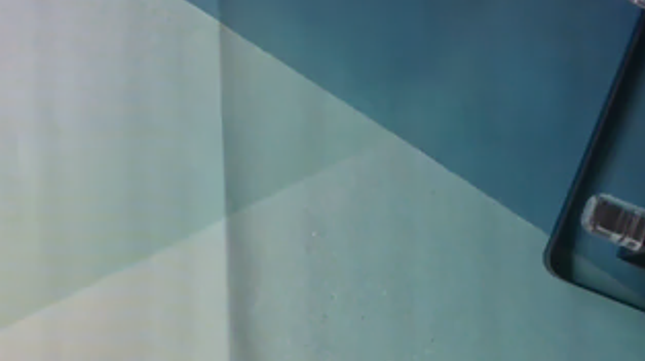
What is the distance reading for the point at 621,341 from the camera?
0.411 m

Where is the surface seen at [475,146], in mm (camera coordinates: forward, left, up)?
(421, -70, 16)

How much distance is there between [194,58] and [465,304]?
167 mm

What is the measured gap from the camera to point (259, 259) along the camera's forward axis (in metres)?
0.425

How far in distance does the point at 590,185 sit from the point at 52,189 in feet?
0.801

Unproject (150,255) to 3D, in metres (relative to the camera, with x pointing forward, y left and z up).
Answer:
(0.429, 0.077, -0.034)

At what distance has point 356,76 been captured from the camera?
0.426m

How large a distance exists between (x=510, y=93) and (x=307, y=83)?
9.3 cm

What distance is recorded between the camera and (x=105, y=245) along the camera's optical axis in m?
0.430

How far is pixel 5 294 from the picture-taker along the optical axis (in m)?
0.432

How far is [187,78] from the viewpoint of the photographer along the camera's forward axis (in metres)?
0.432

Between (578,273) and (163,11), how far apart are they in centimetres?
22.4

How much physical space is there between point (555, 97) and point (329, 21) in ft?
0.358

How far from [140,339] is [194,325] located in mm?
25

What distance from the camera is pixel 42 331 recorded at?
0.430 meters

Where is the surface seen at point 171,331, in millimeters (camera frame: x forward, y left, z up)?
(426, 68, -69)

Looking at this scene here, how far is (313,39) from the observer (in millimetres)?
429

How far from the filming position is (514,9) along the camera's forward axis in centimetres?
42.3
